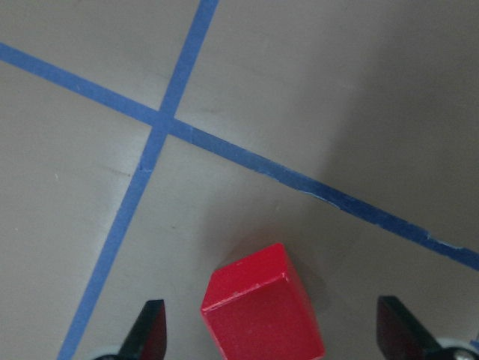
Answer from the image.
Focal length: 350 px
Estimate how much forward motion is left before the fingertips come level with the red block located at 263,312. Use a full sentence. Ignoring sideways offset, the red block located at 263,312 is ahead of the fingertips along the tool axis by 0.012 m.
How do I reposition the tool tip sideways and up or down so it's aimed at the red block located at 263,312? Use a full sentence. Depth aside, aligning with the red block located at 263,312 needs a move of 0.002 m left and 0.009 m down.
